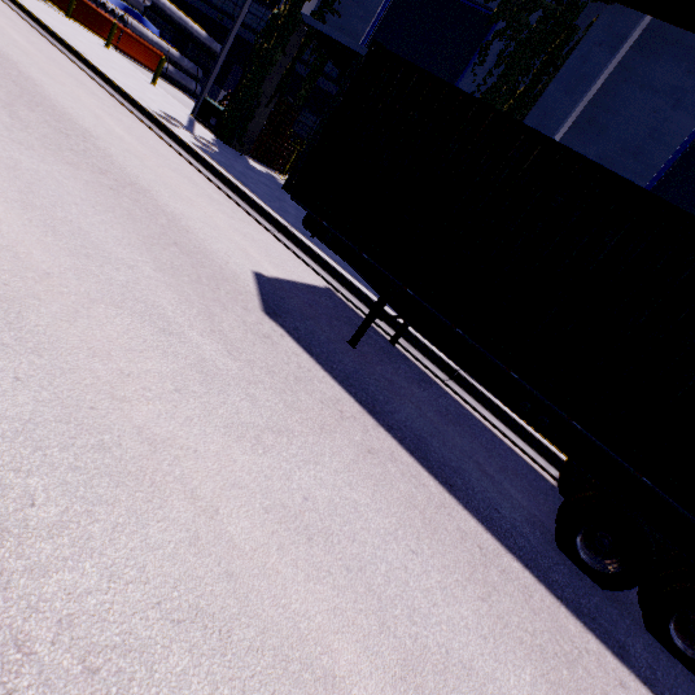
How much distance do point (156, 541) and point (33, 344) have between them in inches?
60.8

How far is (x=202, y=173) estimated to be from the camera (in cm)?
1003

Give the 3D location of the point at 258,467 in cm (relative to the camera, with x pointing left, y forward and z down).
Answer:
(62, 295, 84)

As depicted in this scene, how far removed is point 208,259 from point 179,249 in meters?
0.40

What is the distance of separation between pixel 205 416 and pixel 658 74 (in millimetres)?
13249

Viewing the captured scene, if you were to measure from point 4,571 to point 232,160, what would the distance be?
1377cm

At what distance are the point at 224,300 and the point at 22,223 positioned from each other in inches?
75.7

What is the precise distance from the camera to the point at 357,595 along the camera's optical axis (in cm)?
253

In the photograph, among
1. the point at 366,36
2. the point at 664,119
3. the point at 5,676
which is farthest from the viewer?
the point at 366,36

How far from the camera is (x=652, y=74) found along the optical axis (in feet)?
32.6

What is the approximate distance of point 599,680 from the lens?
3190 mm

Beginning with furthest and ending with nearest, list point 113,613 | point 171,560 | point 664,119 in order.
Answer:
point 664,119 → point 171,560 → point 113,613

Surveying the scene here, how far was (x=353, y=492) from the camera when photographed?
3.34 m

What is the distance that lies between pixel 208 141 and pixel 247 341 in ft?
38.4

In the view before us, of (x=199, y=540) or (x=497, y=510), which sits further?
(x=497, y=510)

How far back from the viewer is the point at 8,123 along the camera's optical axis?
5.50 metres

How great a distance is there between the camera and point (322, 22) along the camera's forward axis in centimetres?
1434

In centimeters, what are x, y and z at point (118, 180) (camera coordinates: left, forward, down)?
(335, 618, -245)

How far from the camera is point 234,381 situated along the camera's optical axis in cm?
364

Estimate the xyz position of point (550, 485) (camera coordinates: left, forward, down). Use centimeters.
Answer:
(-311, 627, 211)

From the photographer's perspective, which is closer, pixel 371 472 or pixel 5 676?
pixel 5 676

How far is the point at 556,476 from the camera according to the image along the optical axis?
659cm

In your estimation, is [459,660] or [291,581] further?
[459,660]
